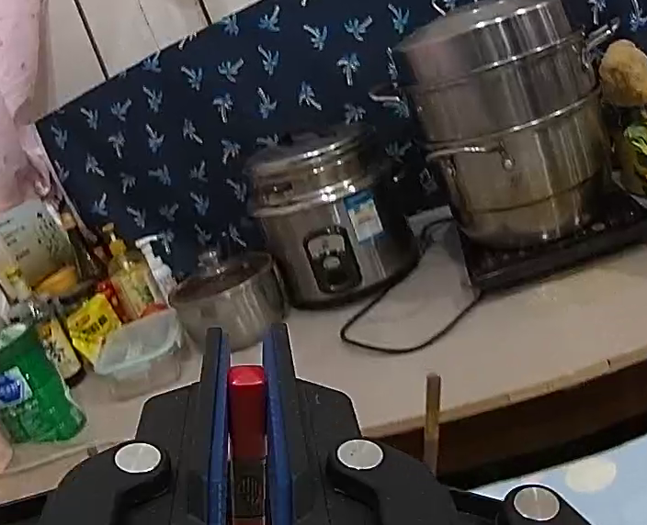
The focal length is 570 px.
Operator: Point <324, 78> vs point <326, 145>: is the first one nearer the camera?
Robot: No.
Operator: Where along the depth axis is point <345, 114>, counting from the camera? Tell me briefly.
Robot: Around 108.4 centimetres.
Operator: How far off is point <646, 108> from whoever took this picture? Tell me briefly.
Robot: Roughly 77.2 centimetres.
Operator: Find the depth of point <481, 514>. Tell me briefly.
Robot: 7.4 centimetres, roughly.
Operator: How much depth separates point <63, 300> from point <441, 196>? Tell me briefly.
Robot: Close to 16.5 centimetres.
